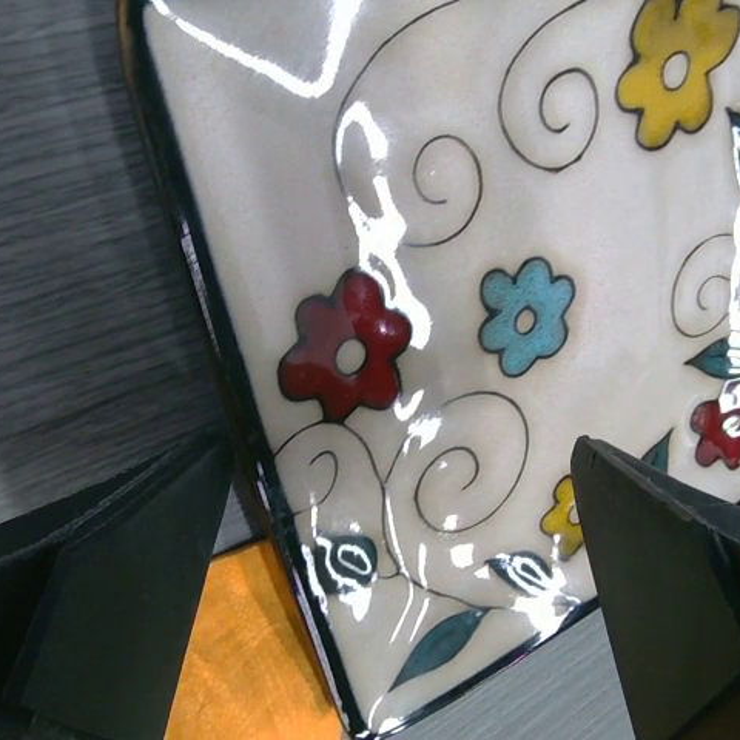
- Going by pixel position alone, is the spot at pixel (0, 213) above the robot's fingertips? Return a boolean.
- True.
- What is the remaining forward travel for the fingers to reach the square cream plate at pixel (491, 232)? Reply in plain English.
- Looking down the gripper's axis, the fingertips are behind the square cream plate at pixel (491, 232) by 5 cm.
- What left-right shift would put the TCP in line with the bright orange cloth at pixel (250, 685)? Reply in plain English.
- To line the gripper up with the bright orange cloth at pixel (250, 685), it needs to move 4 cm left.
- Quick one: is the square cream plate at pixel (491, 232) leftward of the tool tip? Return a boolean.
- False
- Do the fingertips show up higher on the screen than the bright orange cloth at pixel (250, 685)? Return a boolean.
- True.
